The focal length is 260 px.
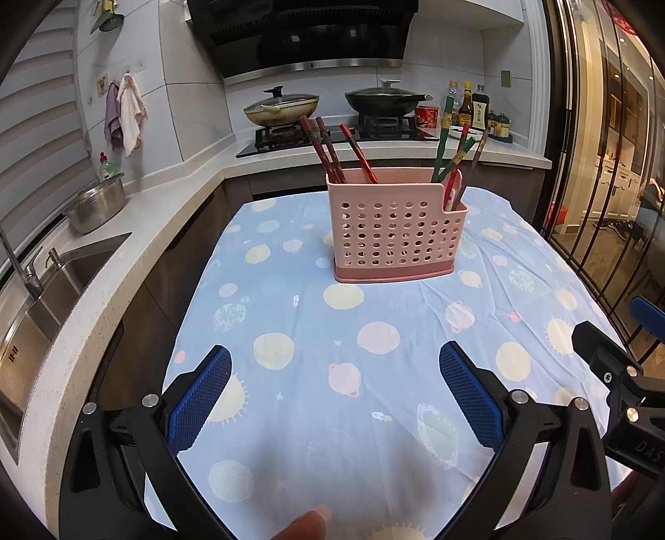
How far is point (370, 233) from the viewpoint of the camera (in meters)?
0.31

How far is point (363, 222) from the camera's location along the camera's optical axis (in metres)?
0.30

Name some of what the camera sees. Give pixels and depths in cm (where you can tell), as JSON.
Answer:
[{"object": "sink", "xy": [37, 291]}, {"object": "pink perforated utensil holder", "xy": [395, 233], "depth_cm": 31.2}, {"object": "steel bowl", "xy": [97, 204]}, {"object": "blue planet-print cloth", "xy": [366, 345], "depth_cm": 28.1}]

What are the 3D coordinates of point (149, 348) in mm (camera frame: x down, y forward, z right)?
(151, 382, -352)

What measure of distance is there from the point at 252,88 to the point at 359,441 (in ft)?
4.73

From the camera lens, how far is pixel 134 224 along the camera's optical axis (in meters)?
0.50

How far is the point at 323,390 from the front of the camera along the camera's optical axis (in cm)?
24.2

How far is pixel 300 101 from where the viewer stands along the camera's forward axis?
0.82m

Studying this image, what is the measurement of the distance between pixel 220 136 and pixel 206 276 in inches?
37.92

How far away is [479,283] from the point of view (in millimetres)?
338

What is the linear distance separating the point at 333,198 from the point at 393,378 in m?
0.21

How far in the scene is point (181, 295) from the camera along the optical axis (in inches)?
20.50

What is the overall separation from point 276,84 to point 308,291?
120.8 cm

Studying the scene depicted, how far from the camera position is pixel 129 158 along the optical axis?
0.67 m

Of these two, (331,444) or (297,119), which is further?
(297,119)

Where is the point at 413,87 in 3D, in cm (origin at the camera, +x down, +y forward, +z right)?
(-96.7, 105.6, 42.7)

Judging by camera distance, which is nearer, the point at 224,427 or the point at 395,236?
the point at 224,427

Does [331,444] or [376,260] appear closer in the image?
[331,444]
